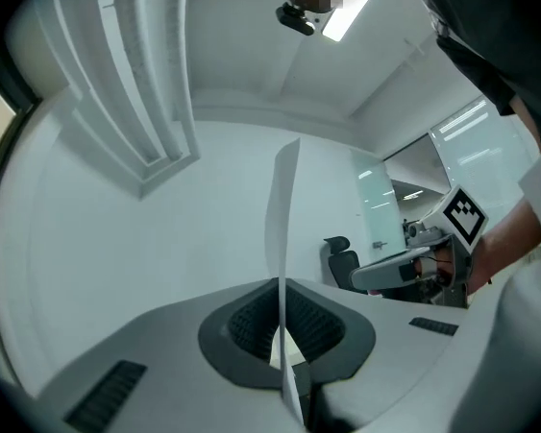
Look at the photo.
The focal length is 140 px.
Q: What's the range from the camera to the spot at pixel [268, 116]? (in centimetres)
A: 179.2 centimetres
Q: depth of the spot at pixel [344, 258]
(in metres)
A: 1.343 metres
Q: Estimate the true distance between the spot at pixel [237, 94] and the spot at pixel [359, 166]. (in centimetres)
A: 216.0 centimetres
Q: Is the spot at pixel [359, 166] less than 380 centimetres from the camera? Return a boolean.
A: true
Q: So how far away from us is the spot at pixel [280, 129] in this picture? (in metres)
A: 1.702 metres
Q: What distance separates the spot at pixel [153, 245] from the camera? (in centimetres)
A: 106.3 centimetres
